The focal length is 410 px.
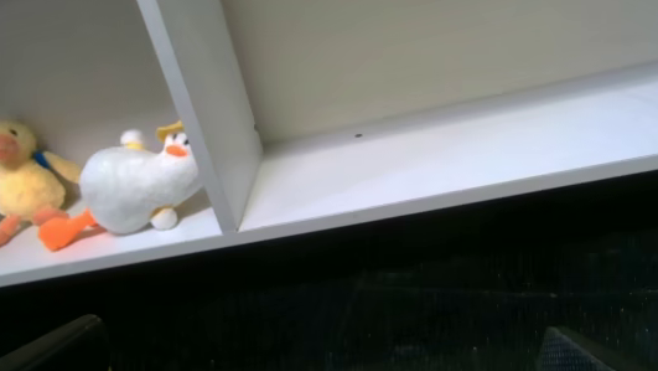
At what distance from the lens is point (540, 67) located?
0.489 metres

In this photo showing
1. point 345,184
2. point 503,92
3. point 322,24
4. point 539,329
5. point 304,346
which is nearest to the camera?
point 539,329

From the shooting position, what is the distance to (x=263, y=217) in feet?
1.066

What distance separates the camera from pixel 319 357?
30.3 cm

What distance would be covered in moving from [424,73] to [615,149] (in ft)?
0.713

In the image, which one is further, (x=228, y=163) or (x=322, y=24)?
(x=322, y=24)

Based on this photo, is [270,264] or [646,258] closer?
[646,258]

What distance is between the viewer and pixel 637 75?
1.515 ft

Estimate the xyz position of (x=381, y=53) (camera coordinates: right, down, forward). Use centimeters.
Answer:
(5.7, -14.7, 46.6)

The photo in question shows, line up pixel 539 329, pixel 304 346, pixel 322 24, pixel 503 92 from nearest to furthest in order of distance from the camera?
1. pixel 539 329
2. pixel 304 346
3. pixel 322 24
4. pixel 503 92

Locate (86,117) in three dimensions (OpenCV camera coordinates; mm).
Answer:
(-271, -76, 437)

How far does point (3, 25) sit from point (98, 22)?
0.097 metres

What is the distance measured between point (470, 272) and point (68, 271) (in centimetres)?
34.4

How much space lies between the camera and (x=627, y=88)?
433 millimetres

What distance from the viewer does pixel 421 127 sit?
447 mm

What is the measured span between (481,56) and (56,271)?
48.5cm

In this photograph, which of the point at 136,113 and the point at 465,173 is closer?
the point at 465,173

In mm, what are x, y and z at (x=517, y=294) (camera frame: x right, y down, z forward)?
(146, 85, 323)

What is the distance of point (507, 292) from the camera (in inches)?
12.87

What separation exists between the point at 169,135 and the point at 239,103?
8.9 centimetres

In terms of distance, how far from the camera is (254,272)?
0.411 meters

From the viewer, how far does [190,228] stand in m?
0.332

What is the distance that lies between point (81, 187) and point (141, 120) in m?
0.131
